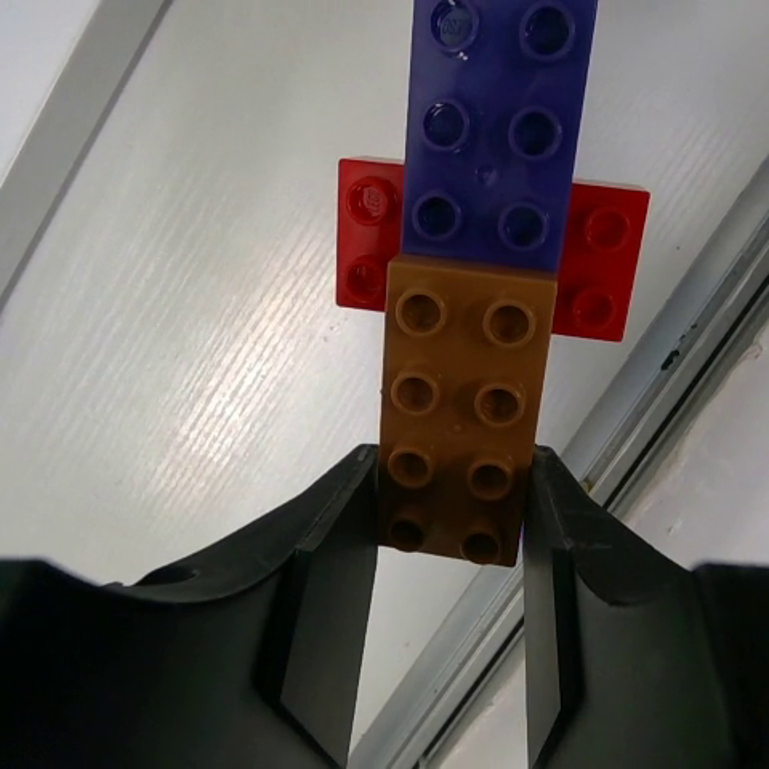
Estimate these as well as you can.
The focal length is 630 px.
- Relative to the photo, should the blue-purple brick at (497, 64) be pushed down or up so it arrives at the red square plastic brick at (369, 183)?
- Down.
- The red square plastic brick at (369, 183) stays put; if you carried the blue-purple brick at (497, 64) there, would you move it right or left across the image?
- Left.
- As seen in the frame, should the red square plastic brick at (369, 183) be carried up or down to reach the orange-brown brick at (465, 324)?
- Down.
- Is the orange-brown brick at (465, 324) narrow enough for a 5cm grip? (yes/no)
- Yes.
